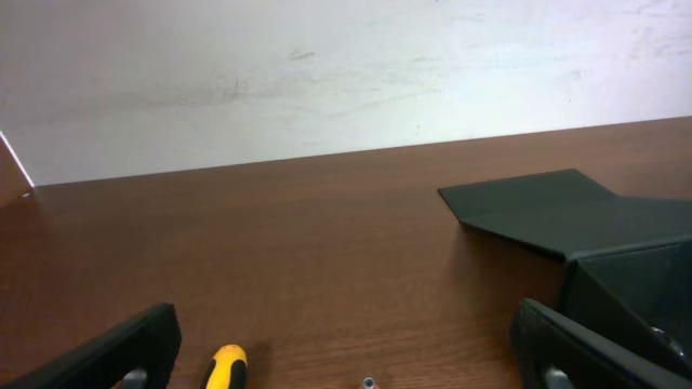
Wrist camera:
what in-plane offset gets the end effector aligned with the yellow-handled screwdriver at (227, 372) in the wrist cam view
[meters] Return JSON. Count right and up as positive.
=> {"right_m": -0.081, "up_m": -0.140}
